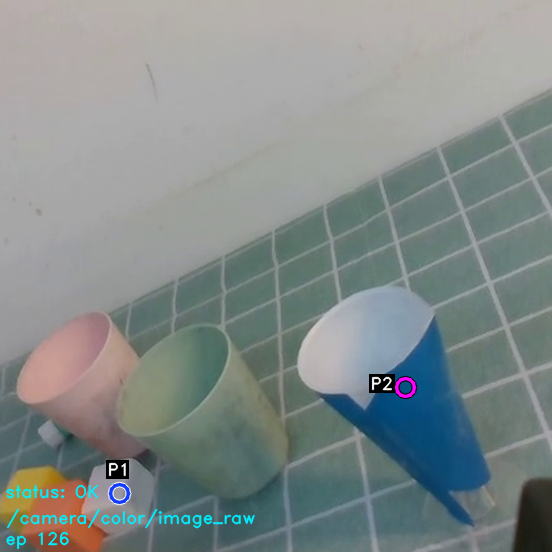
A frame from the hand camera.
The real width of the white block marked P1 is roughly 1.6 inches.
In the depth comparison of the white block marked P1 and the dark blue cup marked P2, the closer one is the dark blue cup.
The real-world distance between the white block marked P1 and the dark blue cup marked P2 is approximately 9.8 inches.
